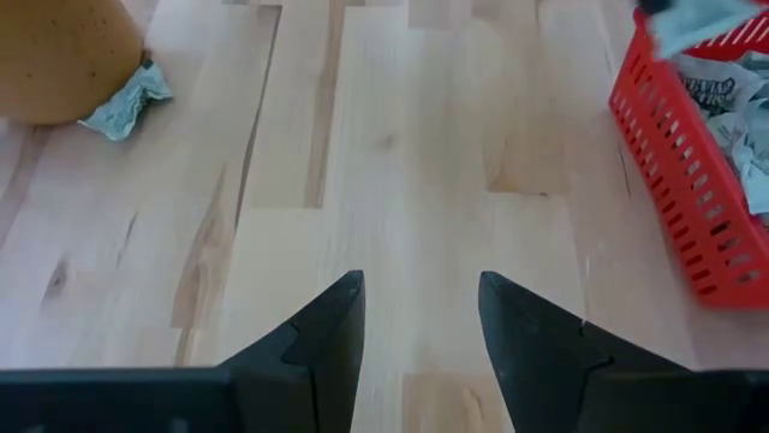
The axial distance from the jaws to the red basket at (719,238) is 2 inches.
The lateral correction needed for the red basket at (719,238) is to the right.
